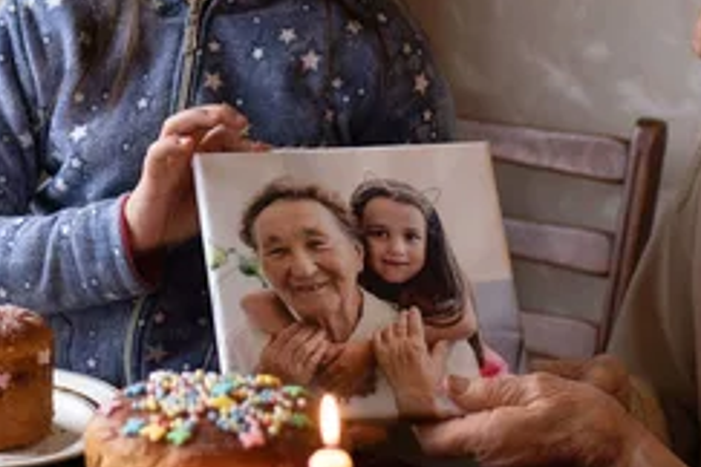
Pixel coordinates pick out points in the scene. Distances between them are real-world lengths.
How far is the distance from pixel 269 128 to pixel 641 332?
429 mm

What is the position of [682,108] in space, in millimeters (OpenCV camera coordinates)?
(472, -179, 2803)

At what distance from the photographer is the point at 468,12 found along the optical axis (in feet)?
9.73

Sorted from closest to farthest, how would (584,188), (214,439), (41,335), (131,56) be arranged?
(214,439)
(41,335)
(131,56)
(584,188)

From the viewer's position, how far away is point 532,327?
8.31 feet

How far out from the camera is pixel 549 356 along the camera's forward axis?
2574 millimetres

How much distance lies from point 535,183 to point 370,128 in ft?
3.08

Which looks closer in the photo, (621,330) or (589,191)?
(621,330)

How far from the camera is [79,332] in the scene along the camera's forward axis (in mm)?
1988

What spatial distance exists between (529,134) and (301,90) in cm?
52

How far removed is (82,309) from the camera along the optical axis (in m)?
1.96

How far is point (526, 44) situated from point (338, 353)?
134cm

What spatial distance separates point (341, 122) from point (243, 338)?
1.40 ft

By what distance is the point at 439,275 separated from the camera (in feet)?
5.64

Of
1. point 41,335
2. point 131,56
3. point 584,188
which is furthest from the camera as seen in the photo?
point 584,188

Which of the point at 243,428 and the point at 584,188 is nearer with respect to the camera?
the point at 243,428

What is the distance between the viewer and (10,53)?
2.00 meters

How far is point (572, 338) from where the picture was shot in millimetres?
2482

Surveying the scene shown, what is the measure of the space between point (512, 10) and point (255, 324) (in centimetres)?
137

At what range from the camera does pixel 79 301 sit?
1.89 metres

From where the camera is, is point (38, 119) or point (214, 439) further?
point (38, 119)

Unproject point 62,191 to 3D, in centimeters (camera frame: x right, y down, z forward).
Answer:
(-29, -4, 199)

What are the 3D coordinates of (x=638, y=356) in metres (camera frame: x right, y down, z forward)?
(0.29, 0.12, 1.98)
